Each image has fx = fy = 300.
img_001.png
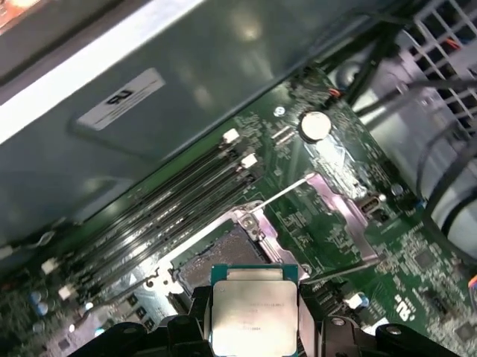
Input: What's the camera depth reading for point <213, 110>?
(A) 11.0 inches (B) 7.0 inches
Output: (B) 7.0 inches
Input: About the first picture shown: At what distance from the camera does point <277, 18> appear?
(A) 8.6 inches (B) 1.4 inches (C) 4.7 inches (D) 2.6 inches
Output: (C) 4.7 inches
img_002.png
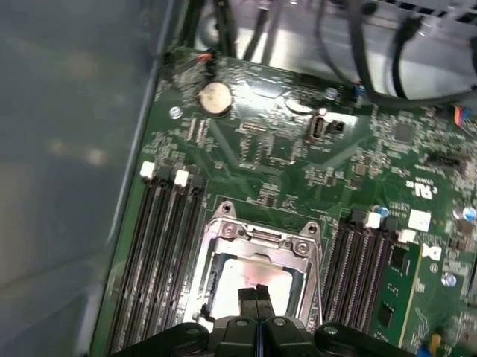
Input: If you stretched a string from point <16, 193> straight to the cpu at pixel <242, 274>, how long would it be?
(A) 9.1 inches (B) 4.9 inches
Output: (B) 4.9 inches
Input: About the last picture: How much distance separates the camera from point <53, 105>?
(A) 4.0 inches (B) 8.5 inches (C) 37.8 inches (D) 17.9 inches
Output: (A) 4.0 inches
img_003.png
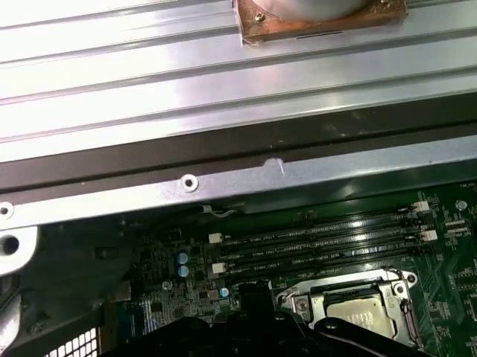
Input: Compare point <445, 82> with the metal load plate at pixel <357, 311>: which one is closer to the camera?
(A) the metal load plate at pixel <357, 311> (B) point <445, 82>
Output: (A) the metal load plate at pixel <357, 311>
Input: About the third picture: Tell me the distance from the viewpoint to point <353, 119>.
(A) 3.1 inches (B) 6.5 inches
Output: (A) 3.1 inches
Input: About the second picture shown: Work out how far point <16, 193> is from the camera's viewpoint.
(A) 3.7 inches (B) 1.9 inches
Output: (A) 3.7 inches
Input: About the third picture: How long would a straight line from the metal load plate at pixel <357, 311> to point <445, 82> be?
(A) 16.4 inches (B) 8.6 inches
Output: (B) 8.6 inches
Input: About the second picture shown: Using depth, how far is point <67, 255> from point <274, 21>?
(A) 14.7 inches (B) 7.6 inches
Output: (B) 7.6 inches
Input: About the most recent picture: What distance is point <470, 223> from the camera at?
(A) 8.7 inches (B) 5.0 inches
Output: (A) 8.7 inches
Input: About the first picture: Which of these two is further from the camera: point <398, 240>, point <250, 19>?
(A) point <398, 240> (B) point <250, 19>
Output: (A) point <398, 240>
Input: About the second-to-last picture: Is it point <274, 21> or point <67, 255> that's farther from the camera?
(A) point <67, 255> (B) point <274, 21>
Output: (B) point <274, 21>
